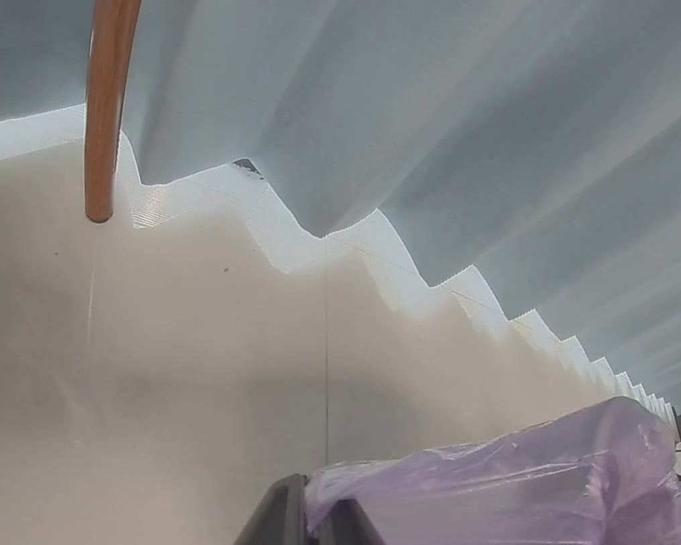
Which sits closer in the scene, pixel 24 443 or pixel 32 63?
pixel 24 443

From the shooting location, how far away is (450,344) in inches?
20.09

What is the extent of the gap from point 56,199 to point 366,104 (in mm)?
315

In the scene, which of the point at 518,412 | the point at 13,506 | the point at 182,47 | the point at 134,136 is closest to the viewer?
the point at 13,506

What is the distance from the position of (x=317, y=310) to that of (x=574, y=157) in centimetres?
33.2

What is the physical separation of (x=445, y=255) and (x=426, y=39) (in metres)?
0.27

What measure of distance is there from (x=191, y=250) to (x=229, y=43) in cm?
20.1

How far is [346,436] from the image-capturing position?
1.063 feet

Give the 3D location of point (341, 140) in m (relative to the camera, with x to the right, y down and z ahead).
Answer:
(0.002, -0.129, 0.332)

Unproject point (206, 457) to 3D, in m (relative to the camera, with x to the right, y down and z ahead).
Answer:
(-0.105, 0.147, 0.241)

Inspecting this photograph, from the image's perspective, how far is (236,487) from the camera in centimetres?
24.0

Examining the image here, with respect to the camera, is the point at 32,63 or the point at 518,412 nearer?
the point at 32,63

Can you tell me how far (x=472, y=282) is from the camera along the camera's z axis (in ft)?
2.16

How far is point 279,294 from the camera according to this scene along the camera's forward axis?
1.231ft

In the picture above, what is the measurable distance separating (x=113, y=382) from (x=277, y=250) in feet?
0.77

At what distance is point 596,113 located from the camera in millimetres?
311

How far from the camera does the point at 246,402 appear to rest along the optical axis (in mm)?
288

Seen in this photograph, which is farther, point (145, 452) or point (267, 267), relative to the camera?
point (267, 267)

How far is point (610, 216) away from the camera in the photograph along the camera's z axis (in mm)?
450

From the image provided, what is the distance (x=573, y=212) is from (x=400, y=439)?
0.41 meters

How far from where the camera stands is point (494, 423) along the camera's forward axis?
47.7 cm

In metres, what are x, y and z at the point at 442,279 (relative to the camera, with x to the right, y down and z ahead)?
(0.143, 0.009, 0.481)

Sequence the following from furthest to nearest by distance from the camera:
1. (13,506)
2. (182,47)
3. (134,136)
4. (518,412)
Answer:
1. (518,412)
2. (134,136)
3. (182,47)
4. (13,506)
